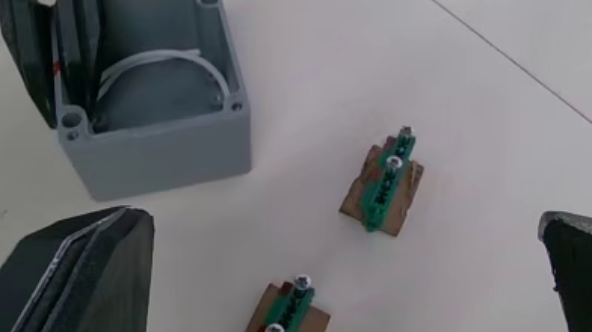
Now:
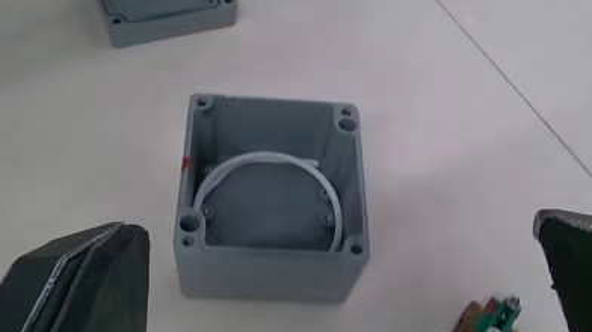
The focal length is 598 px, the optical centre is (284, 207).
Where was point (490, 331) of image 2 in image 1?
[389, 159]
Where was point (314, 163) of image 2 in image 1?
[196, 52]
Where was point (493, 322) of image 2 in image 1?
[392, 153]
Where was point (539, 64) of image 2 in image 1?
out of view
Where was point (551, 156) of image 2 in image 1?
[420, 10]
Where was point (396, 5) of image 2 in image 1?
out of view
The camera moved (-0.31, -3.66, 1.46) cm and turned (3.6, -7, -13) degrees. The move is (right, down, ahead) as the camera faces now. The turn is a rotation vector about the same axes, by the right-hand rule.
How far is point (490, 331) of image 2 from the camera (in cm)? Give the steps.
Match in image 1: (389, 159)
Lens distortion: small
Without the rotation = (389, 159) rotated by (-3.6, 7, 13) degrees = (470, 229)
Shift in y = 229 - 331 = -102 px
Pixels from centre = 229 - 207 = 22 px
Depth = (focal length · move down - pixels from centre · move ahead) / shift = (598 · (-3.66) - 22 · 1.46) / (-102) = (-2188.68 - 32.12) / (-102) = -2220.8 / (-102) = 21.8 cm
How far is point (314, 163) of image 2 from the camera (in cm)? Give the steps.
Match in image 1: (196, 52)
Lens distortion: small
Without the rotation = (196, 52) rotated by (-3.6, 7, 13) degrees = (302, 85)
Shift in y = 85 - 163 = -78 px
Pixels from centre = 85 - 207 = -122 px
Depth = (focal length · move down - pixels from centre · move ahead) / shift = (598 · (-3.66) - (-122) · 1.46) / (-78) = (-2188.68 - (-178.12)) / (-78) = -2010.56 / (-78) = 25.8 cm
